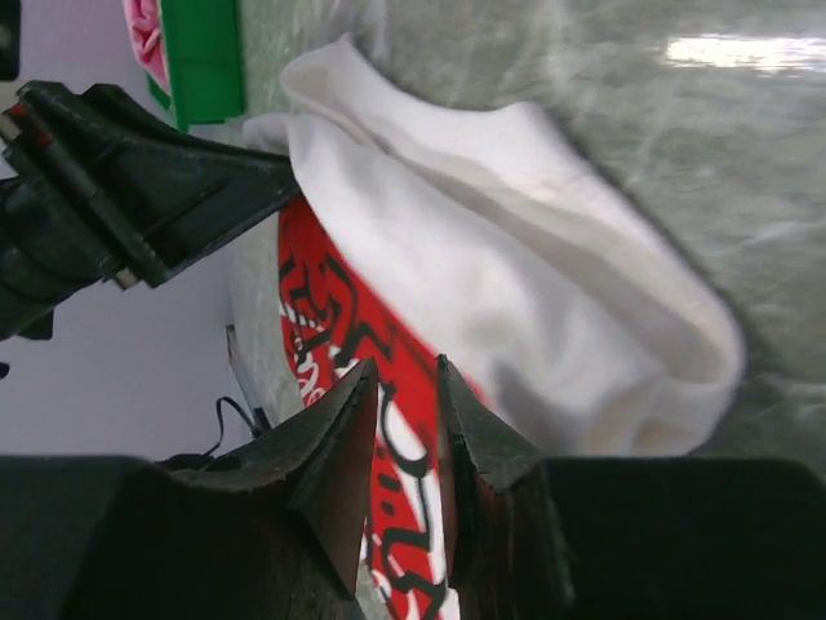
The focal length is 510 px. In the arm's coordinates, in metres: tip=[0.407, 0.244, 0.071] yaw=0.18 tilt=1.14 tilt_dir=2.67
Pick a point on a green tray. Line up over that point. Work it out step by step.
Green tray: pixel (199, 29)
Spot straight below the gripper: (543, 338)
Gap right in the image: about -0.388 m
Gap up in the image: about 0.164 m
Image right, in the arm's axes = (cos(yaw), sin(yaw)) = (cos(0.18), sin(0.18)) = (0.984, 0.179)
Image up, in the arm's axes = (-sin(yaw), cos(yaw)) = (-0.179, 0.984)
Move = gap right * image right + gap up * image up = -0.388 * (0.984, 0.179) + 0.164 * (-0.179, 0.984) = (-0.411, 0.092) m
Target = tip + move = (0.407, 0.244) + (-0.411, 0.092) = (-0.004, 0.336) m
Length of the move = sqrt((-0.411)^2 + 0.092^2) = 0.421 m
Lined up to begin with (within 0.02 m)? 0.421 >= 0.02, so no
